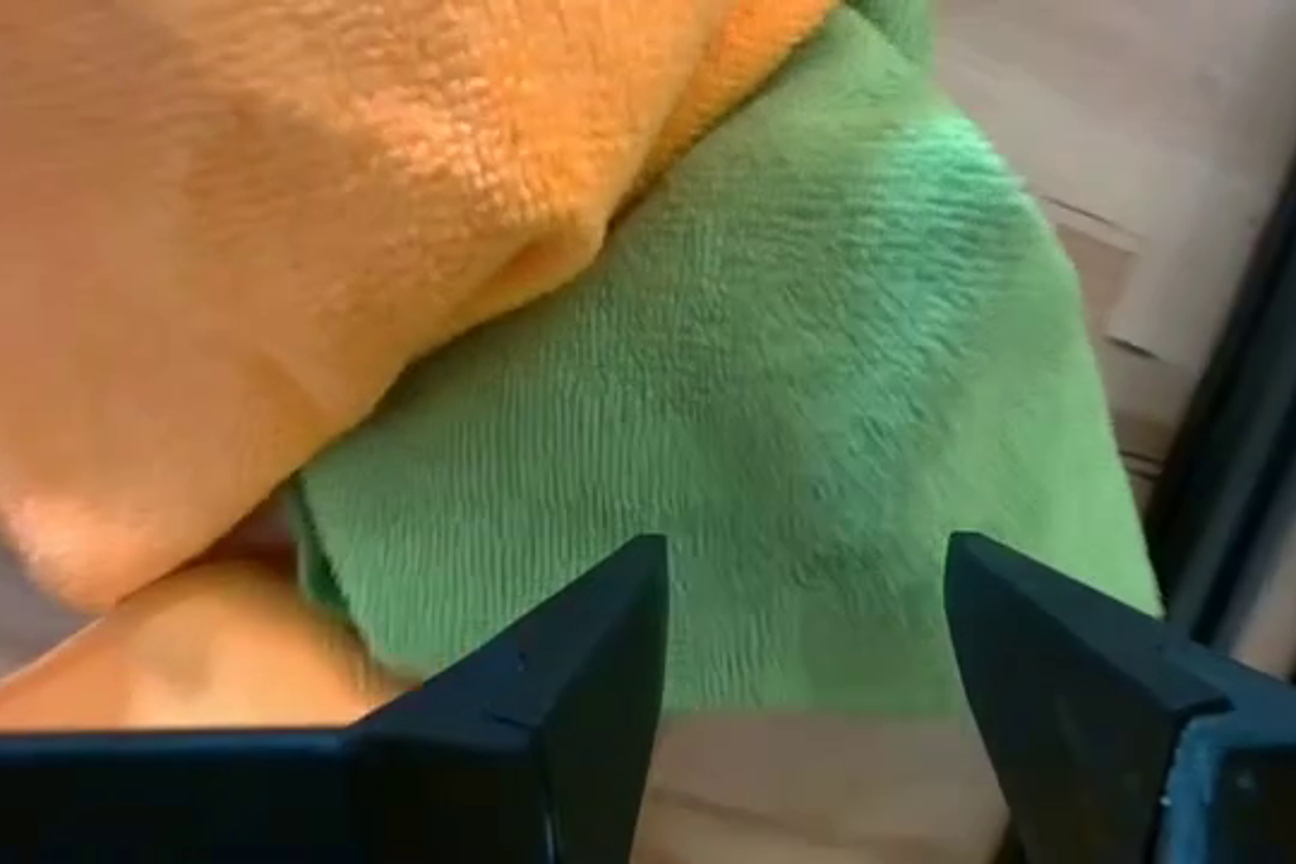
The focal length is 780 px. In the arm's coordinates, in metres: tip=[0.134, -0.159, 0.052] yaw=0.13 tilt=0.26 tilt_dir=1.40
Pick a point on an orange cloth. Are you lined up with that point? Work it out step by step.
Orange cloth: at (274, 217)
Going straight down, the gripper lands at: (814, 558)
Gap right in the image ≈ -0.067 m
Gap up in the image ≈ 0.046 m
Image right, in the arm's axes = (cos(yaw), sin(yaw)) = (cos(0.13), sin(0.13)) = (0.992, 0.130)
Image up, in the arm's axes = (-sin(yaw), cos(yaw)) = (-0.130, 0.992)
Move = gap right · image right + gap up · image up = -0.067 · (0.992, 0.130) + 0.046 · (-0.130, 0.992) = (-0.072, 0.037) m
Target = tip + move = (0.134, -0.159) + (-0.072, 0.037) = (0.062, -0.122) m
Length of the move = √((-0.072)² + 0.037²) = 0.081 m
Lined up (within 0.02 m)? 0.081 ≥ 0.02, so no
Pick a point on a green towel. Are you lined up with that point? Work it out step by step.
Green towel: at (754, 411)
Going straight down, the gripper lands at: (814, 558)
Gap right in the image ≈ -0.009 m
Gap up in the image ≈ 0.021 m
Image right, in the arm's axes = (cos(yaw), sin(yaw)) = (cos(0.13), sin(0.13)) = (0.992, 0.130)
Image up, in the arm's axes = (-sin(yaw), cos(yaw)) = (-0.130, 0.992)
Move = gap right · image right + gap up · image up = -0.009 · (0.992, 0.130) + 0.021 · (-0.130, 0.992) = (-0.012, 0.020) m
Target = tip + move = (0.134, -0.159) + (-0.012, 0.020) = (0.122, -0.139) m
Length of the move = √((-0.012)² + 0.020²) = 0.023 m
Lined up (within 0.02 m)? 0.023 ≥ 0.02, so no
